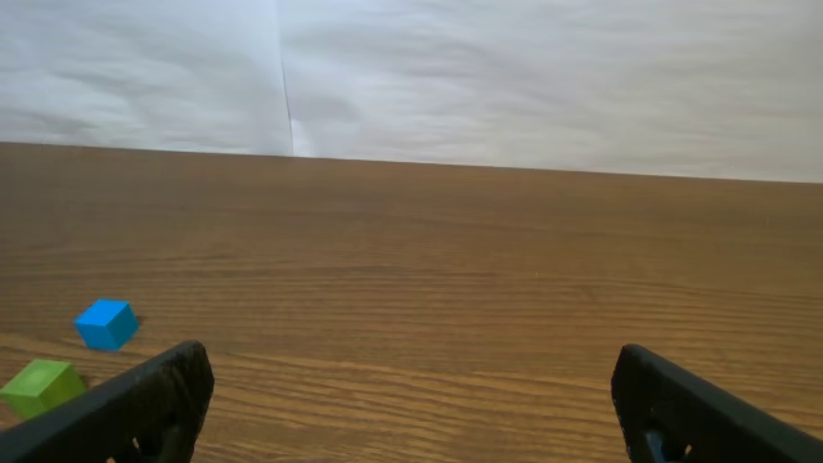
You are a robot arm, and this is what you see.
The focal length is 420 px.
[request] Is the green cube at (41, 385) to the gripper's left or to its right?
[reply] left
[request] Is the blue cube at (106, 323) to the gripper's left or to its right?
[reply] left
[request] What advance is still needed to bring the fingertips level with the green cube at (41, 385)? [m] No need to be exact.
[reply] approx. 0.11m
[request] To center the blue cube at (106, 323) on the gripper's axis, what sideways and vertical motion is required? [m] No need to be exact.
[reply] 0.23m to the left, 0.13m down
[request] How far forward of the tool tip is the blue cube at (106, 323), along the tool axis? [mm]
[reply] approx. 164mm
